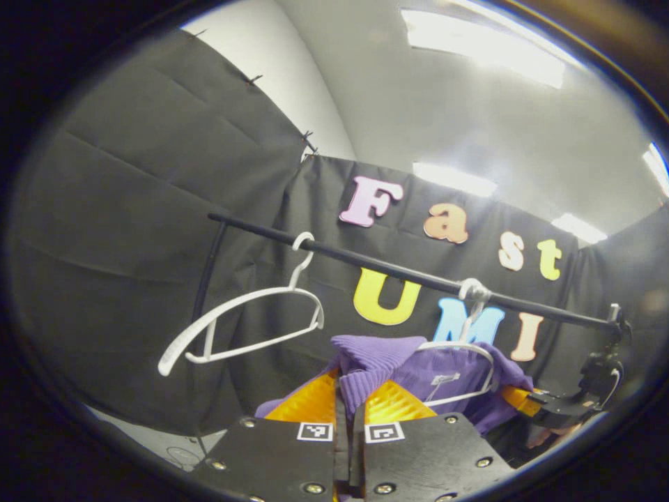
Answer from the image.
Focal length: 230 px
### Quick one: depth of point column 194, row 167? [cm] Round it.
69

### Quick one: depth of point column 438, row 278? [cm] Round it.
25

### Quick one: depth of point column 497, row 241? [cm] Round it.
96

### Quick one: depth of point column 318, row 219? [cm] Round it.
115

### Quick one: depth of point column 348, row 139? [cm] Round it.
277

